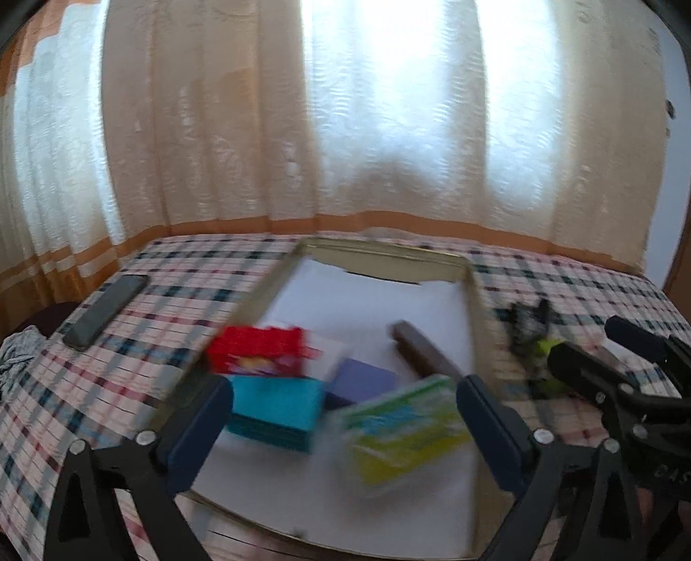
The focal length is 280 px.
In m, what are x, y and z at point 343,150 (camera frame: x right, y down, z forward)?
(-0.003, -0.195, 0.388)

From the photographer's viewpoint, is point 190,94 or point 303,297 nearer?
point 303,297

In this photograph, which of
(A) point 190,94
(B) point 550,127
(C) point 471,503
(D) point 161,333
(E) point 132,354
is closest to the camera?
(C) point 471,503

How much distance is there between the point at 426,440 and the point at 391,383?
0.056 meters

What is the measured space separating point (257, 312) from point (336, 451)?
0.475 ft

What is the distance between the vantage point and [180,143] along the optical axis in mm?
387

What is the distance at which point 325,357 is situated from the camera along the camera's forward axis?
19.6 centimetres

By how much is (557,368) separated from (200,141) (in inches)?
20.90

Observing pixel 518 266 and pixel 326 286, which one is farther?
pixel 518 266

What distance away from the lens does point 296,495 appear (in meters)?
0.128

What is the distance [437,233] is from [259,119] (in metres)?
0.341

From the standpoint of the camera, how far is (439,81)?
1.021 ft

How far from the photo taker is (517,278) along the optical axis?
14.04 inches

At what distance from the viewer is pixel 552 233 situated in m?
0.414

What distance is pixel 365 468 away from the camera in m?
0.117

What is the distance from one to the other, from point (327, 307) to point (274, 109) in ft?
0.981

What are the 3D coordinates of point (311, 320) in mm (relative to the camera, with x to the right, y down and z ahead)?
(-33, 38, 268)

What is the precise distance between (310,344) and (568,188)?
496 mm

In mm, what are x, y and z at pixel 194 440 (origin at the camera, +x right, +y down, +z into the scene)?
(-47, 49, 68)

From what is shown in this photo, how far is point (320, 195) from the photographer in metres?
0.429

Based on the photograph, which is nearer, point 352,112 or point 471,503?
point 471,503

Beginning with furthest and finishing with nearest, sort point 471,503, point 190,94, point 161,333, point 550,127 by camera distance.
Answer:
1. point 190,94
2. point 550,127
3. point 161,333
4. point 471,503

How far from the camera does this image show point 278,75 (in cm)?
31.6
